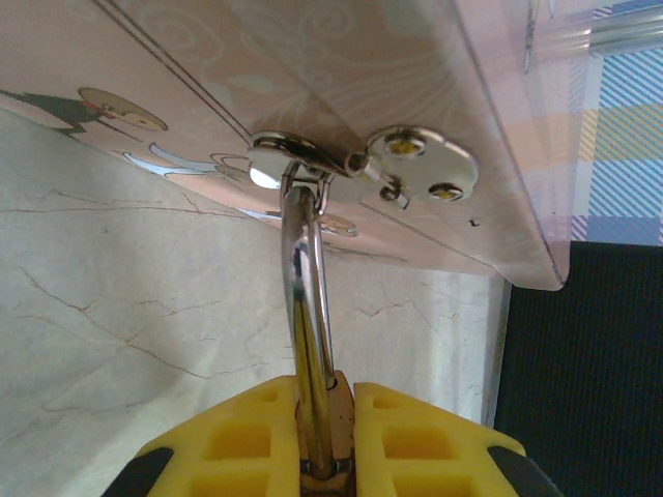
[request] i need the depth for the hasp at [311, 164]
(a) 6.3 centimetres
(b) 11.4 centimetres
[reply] (a)
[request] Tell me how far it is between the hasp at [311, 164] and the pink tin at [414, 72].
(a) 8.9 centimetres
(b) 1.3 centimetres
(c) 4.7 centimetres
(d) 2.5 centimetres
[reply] (d)
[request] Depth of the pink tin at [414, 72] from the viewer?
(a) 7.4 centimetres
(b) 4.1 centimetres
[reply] (b)
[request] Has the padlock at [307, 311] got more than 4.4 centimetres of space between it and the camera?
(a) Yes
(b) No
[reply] (a)
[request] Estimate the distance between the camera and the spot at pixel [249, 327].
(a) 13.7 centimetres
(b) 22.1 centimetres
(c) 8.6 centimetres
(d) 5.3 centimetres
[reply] (a)
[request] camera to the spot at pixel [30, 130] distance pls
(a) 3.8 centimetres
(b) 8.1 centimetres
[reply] (b)
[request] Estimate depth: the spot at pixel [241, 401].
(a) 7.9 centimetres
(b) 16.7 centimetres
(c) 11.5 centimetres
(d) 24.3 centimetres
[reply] (a)
